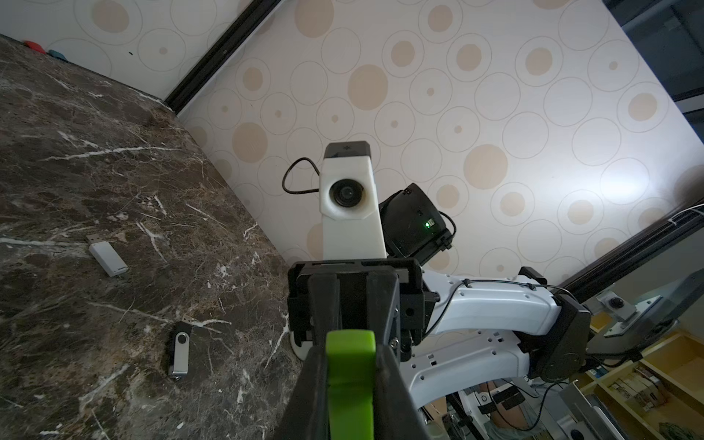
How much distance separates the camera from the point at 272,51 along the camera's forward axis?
26.00 inches

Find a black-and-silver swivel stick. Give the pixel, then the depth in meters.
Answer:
(180, 354), 0.288 meters

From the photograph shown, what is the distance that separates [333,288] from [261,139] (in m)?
0.637

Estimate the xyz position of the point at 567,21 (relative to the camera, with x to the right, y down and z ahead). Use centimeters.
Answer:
(50.1, -42.5, 56.2)

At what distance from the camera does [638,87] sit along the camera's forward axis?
1.833ft

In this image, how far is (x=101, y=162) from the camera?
0.370 m

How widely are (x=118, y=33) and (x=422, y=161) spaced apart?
0.704 m

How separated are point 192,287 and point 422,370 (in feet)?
1.227

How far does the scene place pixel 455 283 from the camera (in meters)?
0.333

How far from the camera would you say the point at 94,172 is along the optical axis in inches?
13.83

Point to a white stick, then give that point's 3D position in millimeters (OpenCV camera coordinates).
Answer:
[109,259], at (-284, 44, 290)

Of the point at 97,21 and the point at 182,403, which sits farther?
the point at 97,21

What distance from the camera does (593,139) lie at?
58.2 centimetres

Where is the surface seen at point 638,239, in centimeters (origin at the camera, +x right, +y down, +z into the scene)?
(68.4, 4.4, 58.0)

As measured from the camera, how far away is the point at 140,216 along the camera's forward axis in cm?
37.0

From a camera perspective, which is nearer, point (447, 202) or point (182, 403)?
point (182, 403)

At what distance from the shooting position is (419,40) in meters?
0.608

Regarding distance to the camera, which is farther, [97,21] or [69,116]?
[97,21]

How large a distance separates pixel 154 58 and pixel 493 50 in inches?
31.67
